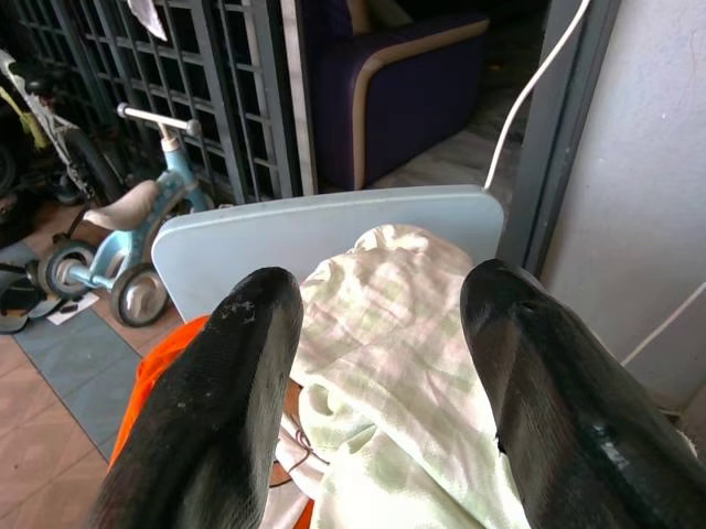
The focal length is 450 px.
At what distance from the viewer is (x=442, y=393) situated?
21.0 cm

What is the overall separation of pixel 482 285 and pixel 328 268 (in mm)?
217

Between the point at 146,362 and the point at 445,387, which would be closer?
the point at 445,387

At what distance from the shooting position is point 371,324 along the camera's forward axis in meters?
0.263

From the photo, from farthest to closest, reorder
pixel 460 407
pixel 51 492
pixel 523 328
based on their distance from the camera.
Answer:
pixel 51 492 > pixel 460 407 > pixel 523 328

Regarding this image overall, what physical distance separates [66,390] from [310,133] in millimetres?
851

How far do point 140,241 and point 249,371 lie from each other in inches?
47.76

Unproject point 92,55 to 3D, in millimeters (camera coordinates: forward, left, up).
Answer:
(1513, 891, 697)

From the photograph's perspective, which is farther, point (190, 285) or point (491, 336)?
point (190, 285)

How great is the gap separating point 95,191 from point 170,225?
3.510 ft

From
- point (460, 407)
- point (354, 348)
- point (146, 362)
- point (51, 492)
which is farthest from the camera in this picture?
point (51, 492)

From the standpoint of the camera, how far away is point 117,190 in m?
1.255

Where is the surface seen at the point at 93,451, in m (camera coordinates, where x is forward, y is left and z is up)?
(0.889, 0.523, -0.380)

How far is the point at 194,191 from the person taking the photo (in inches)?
49.70

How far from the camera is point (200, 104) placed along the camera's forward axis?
1.224 m

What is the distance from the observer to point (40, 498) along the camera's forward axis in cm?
83.3

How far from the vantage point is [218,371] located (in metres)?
0.062

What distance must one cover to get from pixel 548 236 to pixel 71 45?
1614 millimetres

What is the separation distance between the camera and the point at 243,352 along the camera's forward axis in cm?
6.5

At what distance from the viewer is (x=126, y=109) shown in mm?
1214

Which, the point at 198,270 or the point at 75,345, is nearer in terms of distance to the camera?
the point at 198,270

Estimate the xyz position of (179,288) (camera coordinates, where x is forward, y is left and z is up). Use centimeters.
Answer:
(44.5, 17.5, -2.7)

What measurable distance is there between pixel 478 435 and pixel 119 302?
1.035 m
